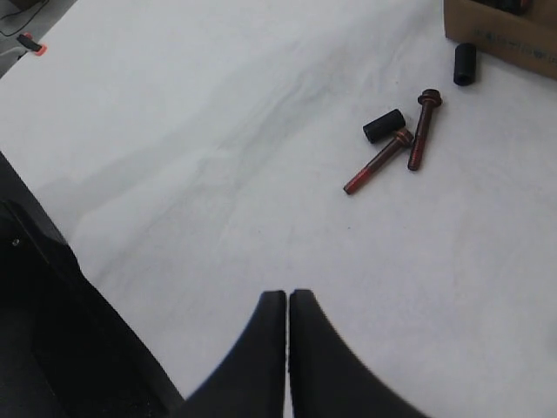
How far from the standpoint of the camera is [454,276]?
1.044 feet

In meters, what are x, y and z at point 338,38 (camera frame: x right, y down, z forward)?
(0.057, -0.159, 0.448)

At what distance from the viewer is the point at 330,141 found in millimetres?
400

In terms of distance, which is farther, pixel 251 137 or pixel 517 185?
pixel 251 137

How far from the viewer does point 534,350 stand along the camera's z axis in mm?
284

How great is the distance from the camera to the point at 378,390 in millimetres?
71

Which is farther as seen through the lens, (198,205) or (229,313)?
(198,205)

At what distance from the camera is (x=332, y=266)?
0.35m

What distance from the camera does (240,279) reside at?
37.2cm

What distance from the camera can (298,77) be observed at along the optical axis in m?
0.44

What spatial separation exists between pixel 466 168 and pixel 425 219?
5.5 cm

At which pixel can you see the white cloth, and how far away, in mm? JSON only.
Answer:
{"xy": [175, 131], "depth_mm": 469}

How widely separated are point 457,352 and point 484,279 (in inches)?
2.19

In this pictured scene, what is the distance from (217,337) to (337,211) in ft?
0.48

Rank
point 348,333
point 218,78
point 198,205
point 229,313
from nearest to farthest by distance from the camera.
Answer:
point 348,333, point 229,313, point 198,205, point 218,78

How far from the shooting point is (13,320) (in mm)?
421

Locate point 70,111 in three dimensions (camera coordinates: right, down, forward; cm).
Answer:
(-26.7, -9.9, 54.0)

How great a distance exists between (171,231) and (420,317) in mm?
240
